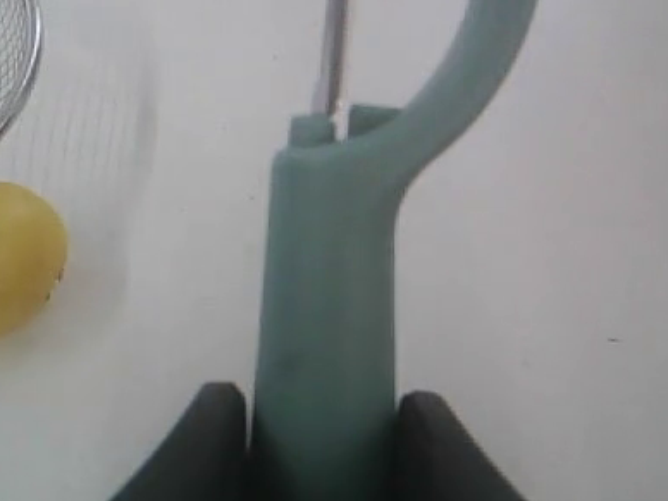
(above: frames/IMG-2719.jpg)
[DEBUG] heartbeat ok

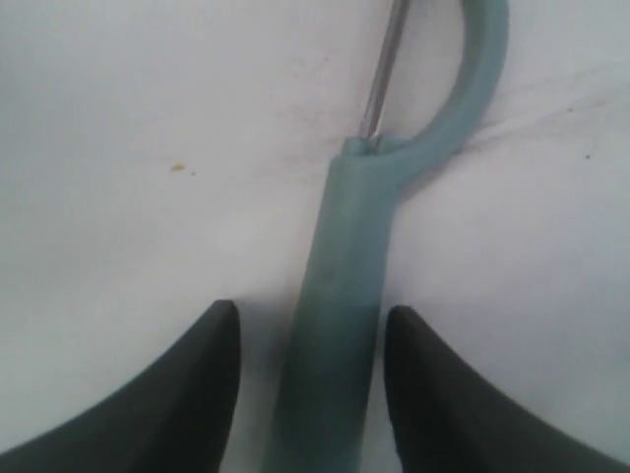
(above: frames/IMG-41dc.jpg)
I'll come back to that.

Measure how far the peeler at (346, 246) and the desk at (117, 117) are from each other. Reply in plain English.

approx 2.5 inches

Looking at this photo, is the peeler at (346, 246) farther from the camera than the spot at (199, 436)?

yes

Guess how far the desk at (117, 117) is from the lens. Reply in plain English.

4.7 inches.

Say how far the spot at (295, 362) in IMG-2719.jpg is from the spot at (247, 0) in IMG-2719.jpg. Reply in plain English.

The distance is about 15.6 inches.

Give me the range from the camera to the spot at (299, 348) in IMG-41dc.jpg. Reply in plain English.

Approximately 4.7 inches.

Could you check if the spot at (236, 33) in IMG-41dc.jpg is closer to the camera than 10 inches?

yes

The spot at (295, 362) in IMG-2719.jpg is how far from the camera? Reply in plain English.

I'd say 4.2 inches.

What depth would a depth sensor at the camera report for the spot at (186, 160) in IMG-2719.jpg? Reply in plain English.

Close to 16.2 inches.

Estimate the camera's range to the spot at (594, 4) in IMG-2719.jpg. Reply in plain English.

19.2 inches or so.

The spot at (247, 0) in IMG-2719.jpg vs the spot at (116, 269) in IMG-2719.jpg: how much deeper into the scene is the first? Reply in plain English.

Just about 3.6 inches.

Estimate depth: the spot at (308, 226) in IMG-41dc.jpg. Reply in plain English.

Estimated at 5.0 inches.

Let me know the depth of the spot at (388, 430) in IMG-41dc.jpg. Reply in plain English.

Close to 5.2 inches.

